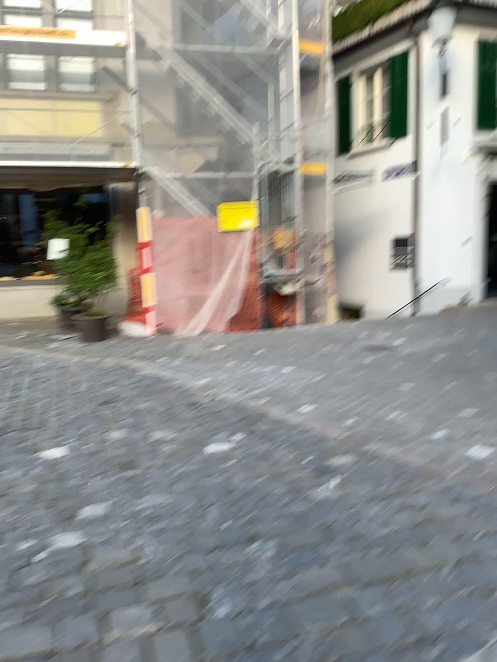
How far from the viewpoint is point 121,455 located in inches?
133

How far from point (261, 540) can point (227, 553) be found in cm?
17

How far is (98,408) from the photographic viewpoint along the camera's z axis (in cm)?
446

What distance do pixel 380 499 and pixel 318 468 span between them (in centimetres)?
48

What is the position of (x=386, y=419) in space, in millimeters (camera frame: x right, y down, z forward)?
(1016, 700, 4031)

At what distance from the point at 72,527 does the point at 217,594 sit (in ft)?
2.79

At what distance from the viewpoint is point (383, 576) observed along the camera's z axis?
2068 millimetres

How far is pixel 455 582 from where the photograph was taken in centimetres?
204

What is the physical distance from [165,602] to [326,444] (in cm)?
180

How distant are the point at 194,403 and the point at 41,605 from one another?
276cm

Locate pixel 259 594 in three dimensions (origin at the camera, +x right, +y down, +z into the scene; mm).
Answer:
(41, 968, 1957)

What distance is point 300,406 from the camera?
4480 mm

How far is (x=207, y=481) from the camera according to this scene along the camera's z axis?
2.97 meters

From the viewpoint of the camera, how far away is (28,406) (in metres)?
4.62

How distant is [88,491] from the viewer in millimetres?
2857

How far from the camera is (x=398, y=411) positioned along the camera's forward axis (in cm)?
420

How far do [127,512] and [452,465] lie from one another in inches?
72.2

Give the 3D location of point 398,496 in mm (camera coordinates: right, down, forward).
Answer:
(760, 869, 2758)
